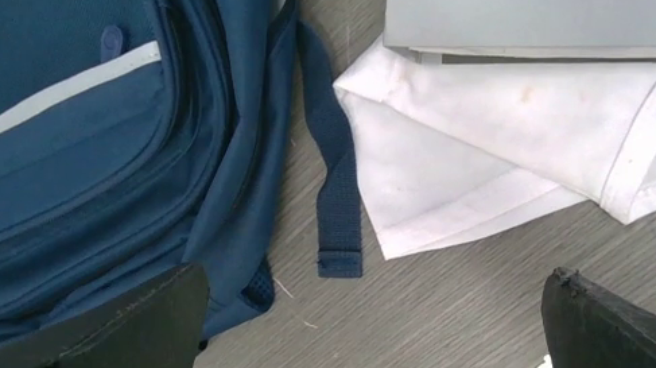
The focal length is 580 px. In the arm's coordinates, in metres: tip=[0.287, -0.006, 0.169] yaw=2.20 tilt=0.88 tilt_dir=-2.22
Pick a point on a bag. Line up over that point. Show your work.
Bag: at (57, 96)
Spot straight below the gripper: (473, 232)
Error right in the image ~ -0.192 m
Error up in the image ~ 0.068 m
Image right, in the arm's axes = (cos(yaw), sin(yaw)) = (cos(2.20), sin(2.20)) = (-0.589, 0.808)
Image up, in the arm's axes = (-sin(yaw), cos(yaw)) = (-0.808, -0.589)
Move = error right * image right + error up * image up = -0.192 * (-0.589, 0.808) + 0.068 * (-0.808, -0.589) = (0.058, -0.195) m
Target = tip + move = (0.287, -0.006) + (0.058, -0.195) = (0.345, -0.201) m
Length of the move = sqrt(0.058**2 + (-0.195)**2) = 0.203 m
Lined up to begin with (within 0.02 m)? 0.203 >= 0.02, so no
